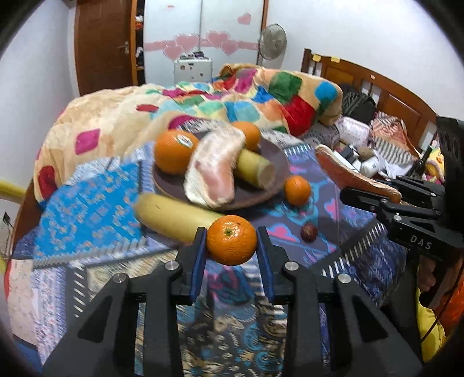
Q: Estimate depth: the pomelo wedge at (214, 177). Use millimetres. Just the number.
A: 186
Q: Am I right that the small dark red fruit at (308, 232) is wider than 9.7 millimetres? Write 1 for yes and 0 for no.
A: 1
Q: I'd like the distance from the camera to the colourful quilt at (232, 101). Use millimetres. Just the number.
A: 591
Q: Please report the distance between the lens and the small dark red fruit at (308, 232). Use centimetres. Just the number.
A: 17.0
